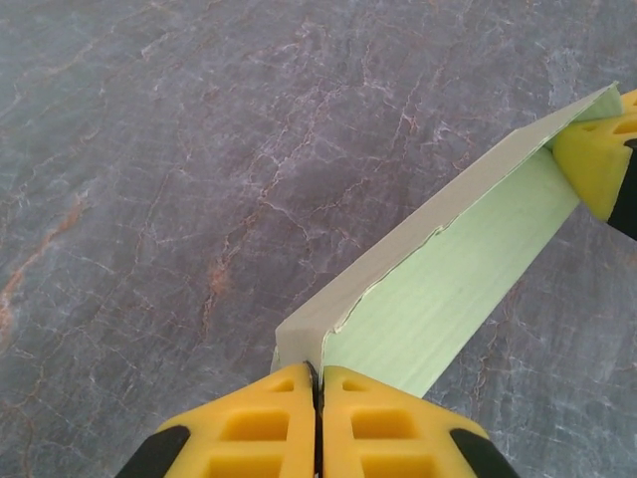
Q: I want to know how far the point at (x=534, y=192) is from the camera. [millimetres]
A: 159 millimetres
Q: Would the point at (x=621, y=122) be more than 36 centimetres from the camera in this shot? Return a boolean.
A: False
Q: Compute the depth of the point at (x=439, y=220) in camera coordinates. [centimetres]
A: 11.6 centimetres
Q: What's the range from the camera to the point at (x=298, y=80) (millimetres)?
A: 320 millimetres
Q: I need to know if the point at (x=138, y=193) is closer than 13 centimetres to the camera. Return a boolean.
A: False
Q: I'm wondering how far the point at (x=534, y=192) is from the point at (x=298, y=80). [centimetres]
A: 22.1 centimetres
